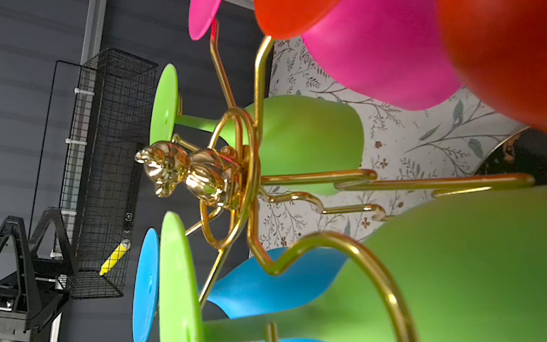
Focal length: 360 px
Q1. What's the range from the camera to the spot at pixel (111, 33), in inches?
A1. 26.6

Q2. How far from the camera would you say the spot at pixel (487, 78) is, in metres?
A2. 0.160

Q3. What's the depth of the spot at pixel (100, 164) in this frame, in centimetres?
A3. 65.1

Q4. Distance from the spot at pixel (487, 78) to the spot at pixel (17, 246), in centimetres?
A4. 34.7

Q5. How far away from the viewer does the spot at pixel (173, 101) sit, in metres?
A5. 0.254

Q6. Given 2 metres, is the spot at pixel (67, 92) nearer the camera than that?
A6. Yes

